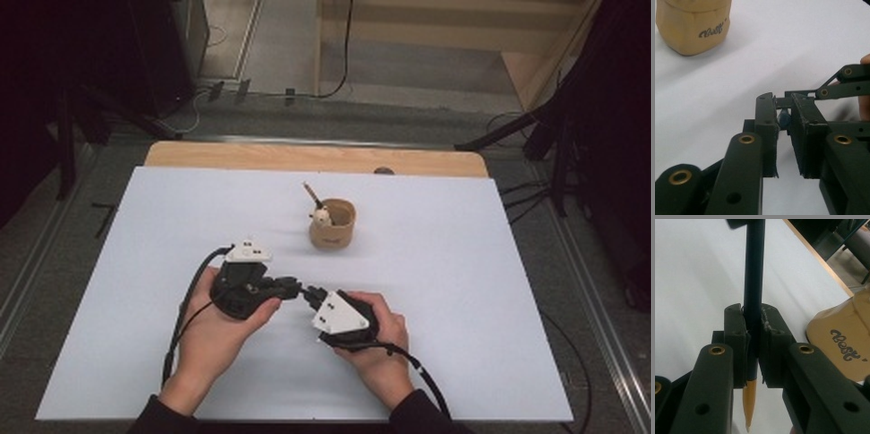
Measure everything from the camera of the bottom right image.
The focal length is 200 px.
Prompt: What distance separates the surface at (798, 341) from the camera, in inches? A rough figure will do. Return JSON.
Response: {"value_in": 9}

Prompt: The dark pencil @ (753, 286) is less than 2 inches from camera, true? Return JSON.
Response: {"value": false}

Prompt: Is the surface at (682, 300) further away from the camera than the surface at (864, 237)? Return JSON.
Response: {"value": false}

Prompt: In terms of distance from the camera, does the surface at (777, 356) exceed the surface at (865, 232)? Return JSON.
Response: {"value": false}

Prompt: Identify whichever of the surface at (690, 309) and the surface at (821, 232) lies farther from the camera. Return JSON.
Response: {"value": "surface at (821, 232)"}

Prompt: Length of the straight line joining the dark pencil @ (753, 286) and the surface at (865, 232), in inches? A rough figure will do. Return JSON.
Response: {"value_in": 138}

